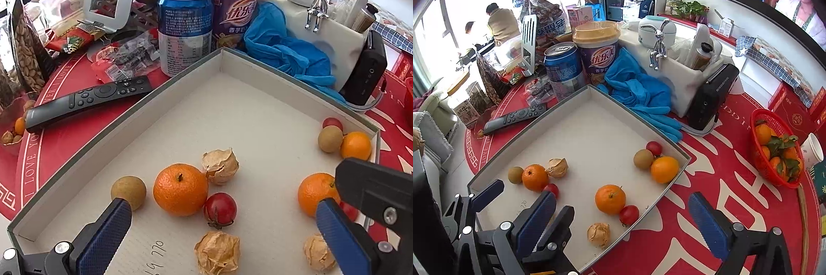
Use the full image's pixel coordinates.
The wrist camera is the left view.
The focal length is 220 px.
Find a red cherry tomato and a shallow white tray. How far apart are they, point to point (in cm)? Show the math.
Red cherry tomato: at (221, 209), depth ≈ 14.0 cm
Shallow white tray: at (193, 65), depth ≈ 22.1 cm
Gap in the image plane ≈ 12.7 cm
Depth gap = 22.1 - 14.0 = 8.1 cm
Total distance = √(gap in the image plane² + depth gap²) = √(12.7² + 8.1²) = 15.1 cm
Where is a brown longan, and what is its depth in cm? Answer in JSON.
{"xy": [127, 192], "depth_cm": 13.8}
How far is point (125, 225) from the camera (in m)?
0.097
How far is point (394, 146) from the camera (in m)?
0.234
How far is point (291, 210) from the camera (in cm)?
16.7
